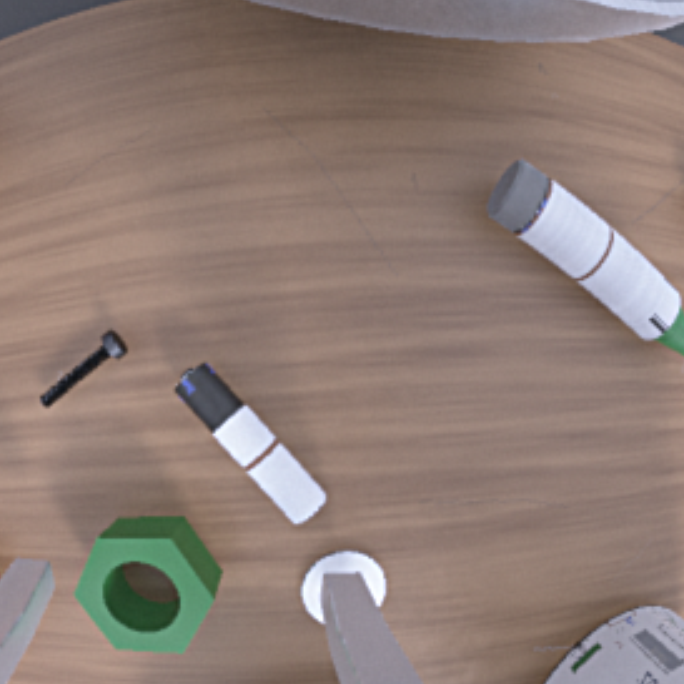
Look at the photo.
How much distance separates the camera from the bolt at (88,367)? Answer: about 10.7 centimeters
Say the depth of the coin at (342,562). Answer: about 11.6 centimeters
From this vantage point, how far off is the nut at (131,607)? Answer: about 10.3 centimeters
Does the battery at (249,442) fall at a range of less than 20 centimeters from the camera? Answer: yes
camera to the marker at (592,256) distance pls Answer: about 11.3 centimeters
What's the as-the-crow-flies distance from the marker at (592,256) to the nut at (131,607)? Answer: about 15.0 centimeters
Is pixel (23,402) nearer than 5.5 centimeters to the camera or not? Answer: no
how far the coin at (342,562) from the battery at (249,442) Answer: about 4.2 centimeters
